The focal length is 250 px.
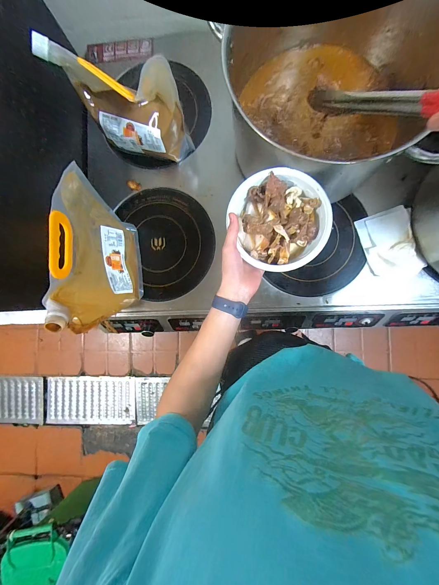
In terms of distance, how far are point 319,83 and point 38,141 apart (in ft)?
1.768

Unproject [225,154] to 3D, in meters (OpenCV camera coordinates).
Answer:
(0.017, -0.369, 0.659)

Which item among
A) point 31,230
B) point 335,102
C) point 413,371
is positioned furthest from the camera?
point 413,371

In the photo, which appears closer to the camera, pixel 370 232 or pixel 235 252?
pixel 235 252

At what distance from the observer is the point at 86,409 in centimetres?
153.4

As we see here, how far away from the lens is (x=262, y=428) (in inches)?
10.72

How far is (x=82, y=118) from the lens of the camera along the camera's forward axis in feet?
2.017

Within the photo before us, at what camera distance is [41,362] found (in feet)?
4.872

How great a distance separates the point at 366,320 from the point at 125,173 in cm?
77.0

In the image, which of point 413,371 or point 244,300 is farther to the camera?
point 413,371

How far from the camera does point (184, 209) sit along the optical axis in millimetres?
617

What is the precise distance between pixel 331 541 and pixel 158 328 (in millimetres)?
539

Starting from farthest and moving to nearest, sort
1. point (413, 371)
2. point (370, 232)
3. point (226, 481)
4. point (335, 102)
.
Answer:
1. point (413, 371)
2. point (370, 232)
3. point (335, 102)
4. point (226, 481)

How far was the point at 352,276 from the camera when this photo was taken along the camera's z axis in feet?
1.888

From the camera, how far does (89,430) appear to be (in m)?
1.496

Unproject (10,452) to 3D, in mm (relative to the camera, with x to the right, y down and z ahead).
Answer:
(-1233, 945, 1454)

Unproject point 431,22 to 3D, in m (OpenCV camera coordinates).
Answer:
(0.362, -0.463, 0.421)

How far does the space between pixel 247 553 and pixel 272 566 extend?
0.059 feet

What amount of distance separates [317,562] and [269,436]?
10.7 cm

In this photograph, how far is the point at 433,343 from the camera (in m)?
1.278

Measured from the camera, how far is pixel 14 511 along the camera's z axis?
1.325m

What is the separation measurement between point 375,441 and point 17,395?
1946 mm

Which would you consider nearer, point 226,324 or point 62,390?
point 226,324
